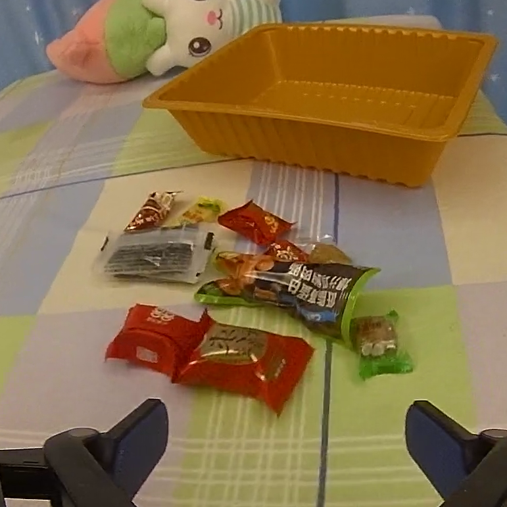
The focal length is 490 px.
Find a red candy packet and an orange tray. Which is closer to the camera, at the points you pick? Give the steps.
Red candy packet: pixel (263, 365), depth ~ 24.7 cm
Orange tray: pixel (362, 100), depth ~ 47.1 cm
Compare the depths: 24.7 < 47.1
Answer: red candy packet
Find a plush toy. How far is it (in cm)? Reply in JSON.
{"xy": [154, 29], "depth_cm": 57.4}
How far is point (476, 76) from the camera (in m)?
0.343
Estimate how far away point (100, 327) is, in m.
0.320
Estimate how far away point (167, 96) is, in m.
0.416
